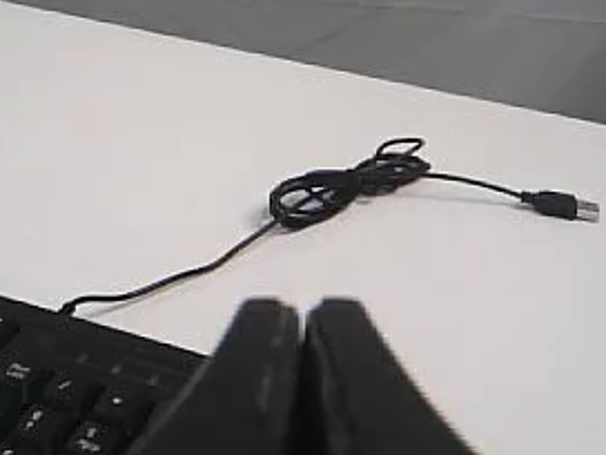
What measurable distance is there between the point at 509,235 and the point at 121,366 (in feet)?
0.744

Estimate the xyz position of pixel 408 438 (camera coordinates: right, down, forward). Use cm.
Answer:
(0.8, 1.6, 8.7)

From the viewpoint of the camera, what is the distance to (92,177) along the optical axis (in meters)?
0.534

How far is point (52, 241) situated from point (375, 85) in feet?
0.834

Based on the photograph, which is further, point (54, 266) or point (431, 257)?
point (431, 257)

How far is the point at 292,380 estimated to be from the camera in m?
0.098

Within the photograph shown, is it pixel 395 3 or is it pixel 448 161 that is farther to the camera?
pixel 395 3

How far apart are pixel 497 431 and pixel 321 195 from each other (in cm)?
16.1

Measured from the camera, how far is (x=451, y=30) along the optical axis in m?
1.041

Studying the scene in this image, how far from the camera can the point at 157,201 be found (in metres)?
0.522

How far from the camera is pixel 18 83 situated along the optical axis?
2.001 feet

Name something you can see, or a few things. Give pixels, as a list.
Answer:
- cable [344, 184]

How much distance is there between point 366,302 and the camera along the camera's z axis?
0.475 m

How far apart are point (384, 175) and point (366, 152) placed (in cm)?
4.0

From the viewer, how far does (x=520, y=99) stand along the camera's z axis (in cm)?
105.6

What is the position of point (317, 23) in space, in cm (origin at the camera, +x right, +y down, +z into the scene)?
(1.4, -20.1, 107.2)

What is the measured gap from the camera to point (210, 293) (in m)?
0.466

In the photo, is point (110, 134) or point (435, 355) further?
point (110, 134)
